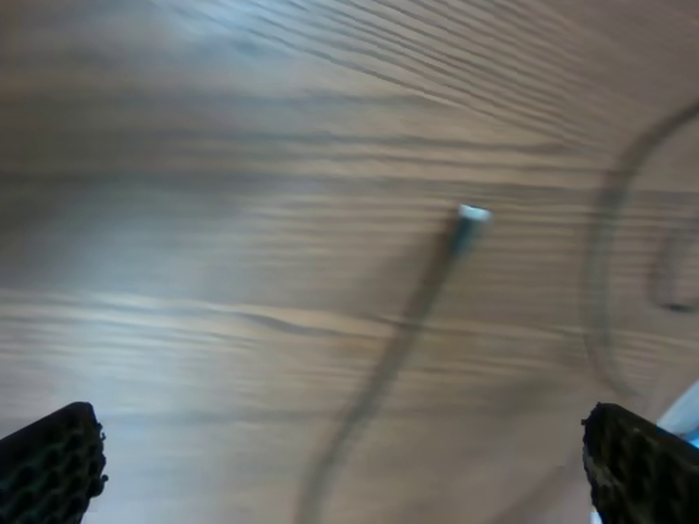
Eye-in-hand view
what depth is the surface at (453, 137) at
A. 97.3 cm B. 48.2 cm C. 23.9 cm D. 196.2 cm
C
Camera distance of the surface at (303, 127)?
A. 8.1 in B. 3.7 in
A
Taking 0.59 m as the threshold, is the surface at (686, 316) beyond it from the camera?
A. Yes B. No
B
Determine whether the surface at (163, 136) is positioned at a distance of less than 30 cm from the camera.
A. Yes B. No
A
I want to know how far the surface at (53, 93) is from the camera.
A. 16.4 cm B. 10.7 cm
A
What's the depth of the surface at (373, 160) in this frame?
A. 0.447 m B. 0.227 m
B
